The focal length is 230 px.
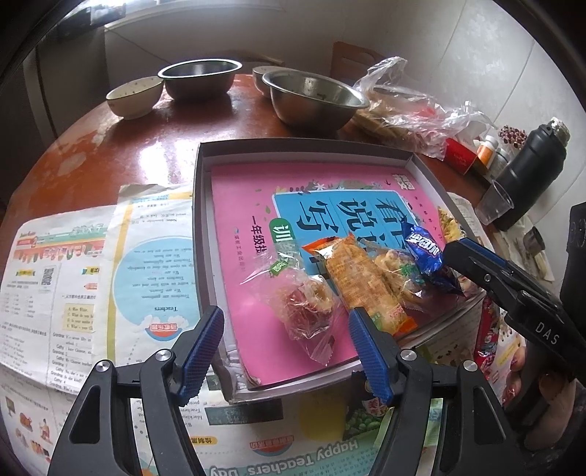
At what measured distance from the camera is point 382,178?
0.904 ft

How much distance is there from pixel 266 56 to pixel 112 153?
103.6 cm

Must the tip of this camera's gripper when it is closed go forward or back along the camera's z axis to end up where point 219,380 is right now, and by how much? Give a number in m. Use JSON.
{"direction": "back", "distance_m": 0.028}

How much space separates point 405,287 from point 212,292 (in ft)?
0.46

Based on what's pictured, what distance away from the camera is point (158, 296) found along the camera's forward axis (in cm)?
15.3

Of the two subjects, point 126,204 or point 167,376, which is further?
point 126,204

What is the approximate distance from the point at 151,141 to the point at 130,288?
227 millimetres

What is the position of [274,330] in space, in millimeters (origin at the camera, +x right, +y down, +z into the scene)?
(-10, 55, 150)

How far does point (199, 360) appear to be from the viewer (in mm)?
80

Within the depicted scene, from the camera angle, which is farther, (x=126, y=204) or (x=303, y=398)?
(x=126, y=204)

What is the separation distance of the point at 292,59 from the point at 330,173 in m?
1.14

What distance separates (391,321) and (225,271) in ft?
0.41

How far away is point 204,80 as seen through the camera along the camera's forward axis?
28.4cm

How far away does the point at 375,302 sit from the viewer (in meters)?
0.15

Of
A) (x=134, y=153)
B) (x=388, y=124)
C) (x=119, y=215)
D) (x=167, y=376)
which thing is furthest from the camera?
(x=388, y=124)

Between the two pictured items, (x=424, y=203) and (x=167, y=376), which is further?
(x=424, y=203)

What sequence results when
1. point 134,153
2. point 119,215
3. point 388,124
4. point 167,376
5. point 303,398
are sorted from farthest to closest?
point 388,124
point 134,153
point 119,215
point 303,398
point 167,376

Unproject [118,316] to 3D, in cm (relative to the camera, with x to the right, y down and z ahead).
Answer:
(-13.4, 5.2, 13.6)

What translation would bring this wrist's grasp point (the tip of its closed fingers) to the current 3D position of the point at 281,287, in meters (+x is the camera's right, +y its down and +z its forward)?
(-0.004, -0.012, 0.009)

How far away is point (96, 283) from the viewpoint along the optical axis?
14.4 cm

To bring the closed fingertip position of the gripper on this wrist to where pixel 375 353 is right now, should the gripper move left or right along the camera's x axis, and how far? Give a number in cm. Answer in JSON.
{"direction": "right", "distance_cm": 3.5}

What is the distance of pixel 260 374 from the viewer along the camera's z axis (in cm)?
13.1

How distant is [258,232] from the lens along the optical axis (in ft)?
0.63

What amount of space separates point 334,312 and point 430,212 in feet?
0.73

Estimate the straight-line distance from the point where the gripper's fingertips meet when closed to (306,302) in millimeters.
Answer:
12

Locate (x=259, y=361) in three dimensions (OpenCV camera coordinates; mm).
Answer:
(-19, 73, 136)

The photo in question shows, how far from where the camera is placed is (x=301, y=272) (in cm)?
14.3
